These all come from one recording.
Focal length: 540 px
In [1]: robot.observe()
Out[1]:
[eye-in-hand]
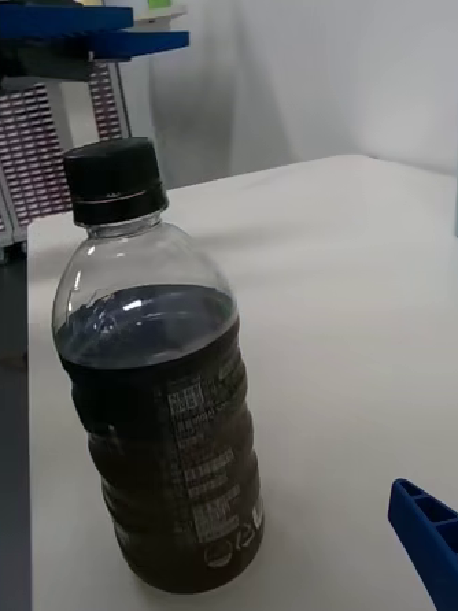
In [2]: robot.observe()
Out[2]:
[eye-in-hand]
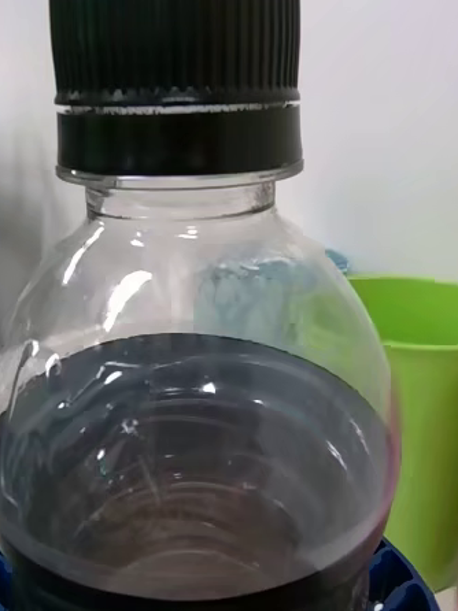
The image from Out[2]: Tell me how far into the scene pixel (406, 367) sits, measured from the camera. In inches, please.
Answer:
13.8
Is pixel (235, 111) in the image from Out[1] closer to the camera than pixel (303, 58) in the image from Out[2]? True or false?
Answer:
False.
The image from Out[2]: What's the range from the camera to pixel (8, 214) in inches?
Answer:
72.1
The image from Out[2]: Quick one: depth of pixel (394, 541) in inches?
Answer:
15.8
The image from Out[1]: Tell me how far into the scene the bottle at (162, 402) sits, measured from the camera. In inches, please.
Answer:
7.1
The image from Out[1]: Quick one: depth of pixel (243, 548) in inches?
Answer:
8.8
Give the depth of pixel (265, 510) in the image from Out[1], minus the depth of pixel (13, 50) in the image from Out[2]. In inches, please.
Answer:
-45.4
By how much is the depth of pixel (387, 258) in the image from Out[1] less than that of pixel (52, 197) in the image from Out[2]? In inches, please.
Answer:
34.3
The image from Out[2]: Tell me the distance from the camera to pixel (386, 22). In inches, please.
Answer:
20.1
